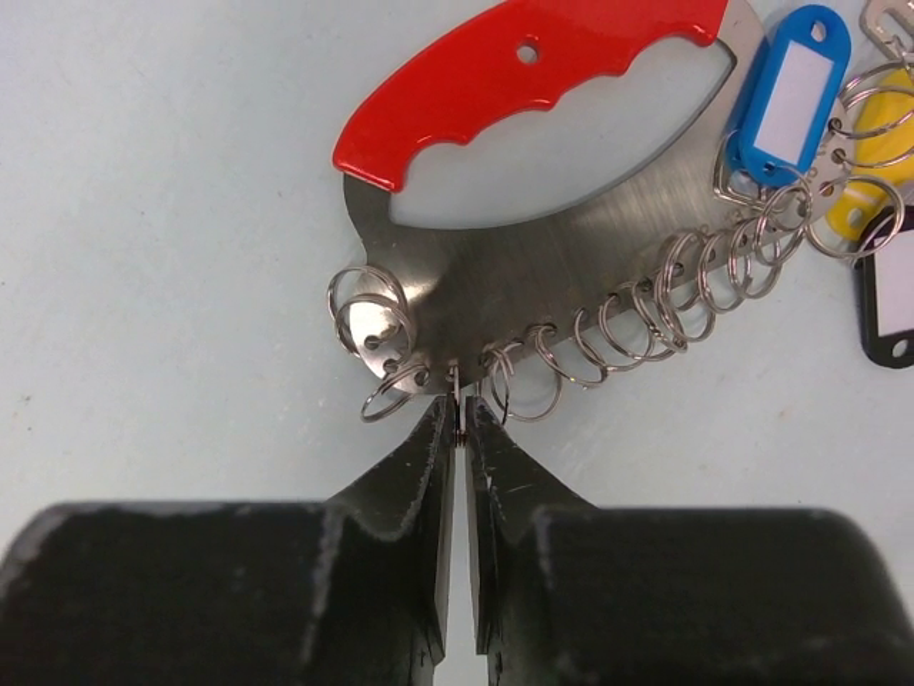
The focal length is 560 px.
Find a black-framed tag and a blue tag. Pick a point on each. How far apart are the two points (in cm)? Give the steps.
Black-framed tag: at (887, 272), depth ≈ 16.6 cm
Blue tag: at (801, 77), depth ≈ 15.4 cm
Difference in the image plane ≈ 6.2 cm
Depth difference = 16.6 − 15.4 = 1.2 cm
Total distance = √(difference in the image plane² + depth difference²) = √(6.2² + 1.2²) = 6.3 cm
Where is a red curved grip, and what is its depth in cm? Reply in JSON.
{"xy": [467, 82], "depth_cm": 15.1}
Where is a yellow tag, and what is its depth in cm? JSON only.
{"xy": [861, 200], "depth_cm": 16.3}
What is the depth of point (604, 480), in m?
0.169
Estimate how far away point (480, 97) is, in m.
0.152
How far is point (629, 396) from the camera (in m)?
0.166
